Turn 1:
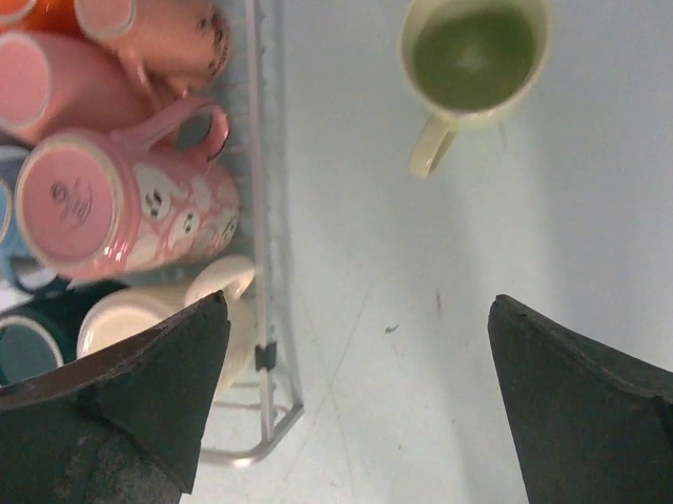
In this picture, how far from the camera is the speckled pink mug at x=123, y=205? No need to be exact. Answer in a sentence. Its depth is about 251 millimeters.
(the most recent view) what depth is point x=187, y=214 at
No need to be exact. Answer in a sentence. Its depth is about 298 millimeters.
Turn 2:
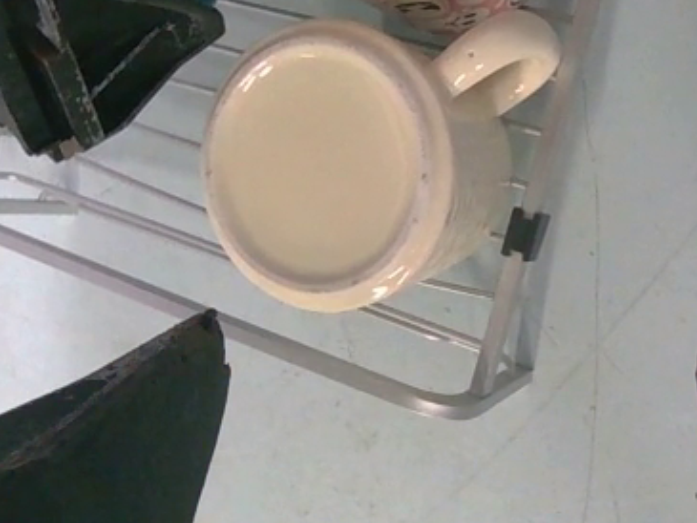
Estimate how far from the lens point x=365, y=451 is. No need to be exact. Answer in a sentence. Point x=365, y=451 sits about 437 millimeters away.
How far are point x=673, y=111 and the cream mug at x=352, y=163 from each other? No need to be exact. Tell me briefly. Roughly 159 millimeters in a straight line.
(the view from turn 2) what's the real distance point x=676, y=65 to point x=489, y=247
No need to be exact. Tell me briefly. Straight line: 119 millimeters.
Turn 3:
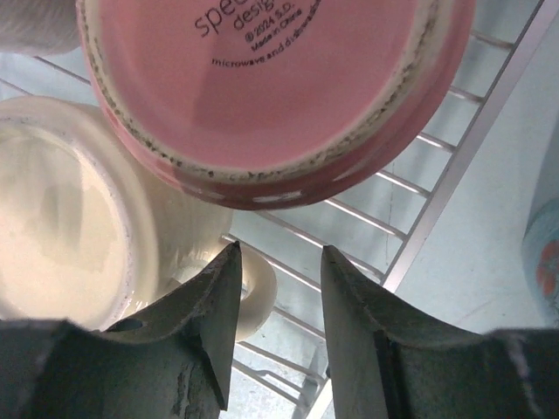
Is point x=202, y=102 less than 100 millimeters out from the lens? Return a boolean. true
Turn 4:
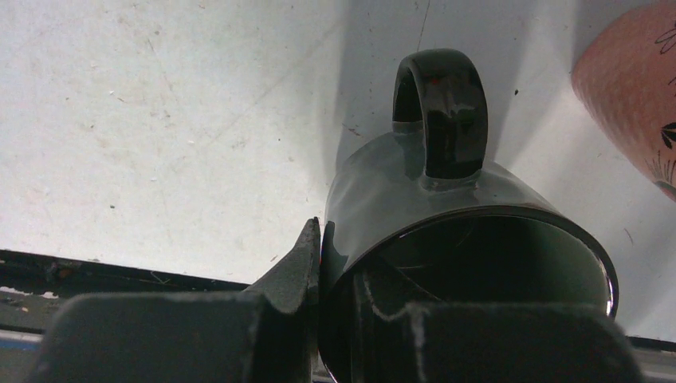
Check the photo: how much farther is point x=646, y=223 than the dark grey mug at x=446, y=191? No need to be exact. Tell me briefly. About 97 millimeters further away.
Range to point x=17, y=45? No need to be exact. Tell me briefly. Roughly 155 millimeters.
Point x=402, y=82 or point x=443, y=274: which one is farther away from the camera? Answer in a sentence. My answer is point x=443, y=274.
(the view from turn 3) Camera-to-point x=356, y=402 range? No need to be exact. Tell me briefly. Depth: 77 millimeters.
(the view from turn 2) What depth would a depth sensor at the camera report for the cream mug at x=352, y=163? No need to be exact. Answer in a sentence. That's 283 millimeters.
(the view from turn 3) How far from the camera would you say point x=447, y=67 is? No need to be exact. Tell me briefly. 69 millimeters.
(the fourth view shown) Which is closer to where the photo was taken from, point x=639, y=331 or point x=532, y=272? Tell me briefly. Closer: point x=532, y=272
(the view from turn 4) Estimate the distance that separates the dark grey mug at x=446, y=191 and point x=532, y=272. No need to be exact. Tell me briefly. About 73 millimeters, straight-line.
